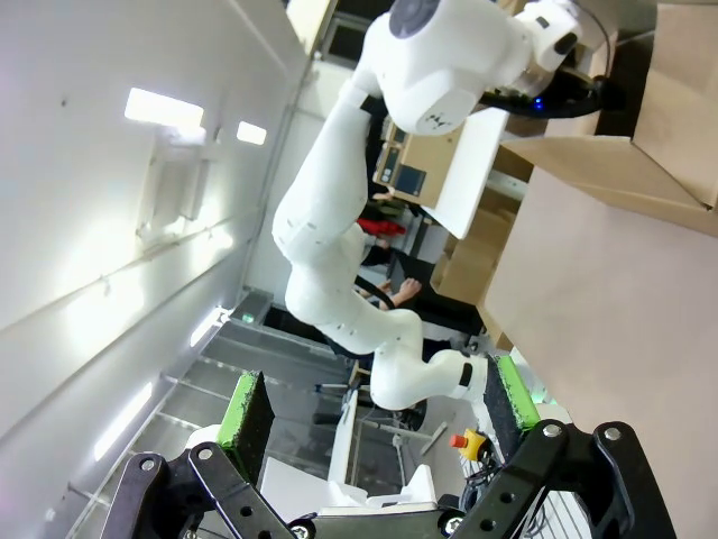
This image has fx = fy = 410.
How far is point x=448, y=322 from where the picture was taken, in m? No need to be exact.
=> 2.85 m
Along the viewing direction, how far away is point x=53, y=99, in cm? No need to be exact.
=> 149 cm
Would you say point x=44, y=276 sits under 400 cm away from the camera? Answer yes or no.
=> yes
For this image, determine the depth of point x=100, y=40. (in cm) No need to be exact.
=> 164 cm
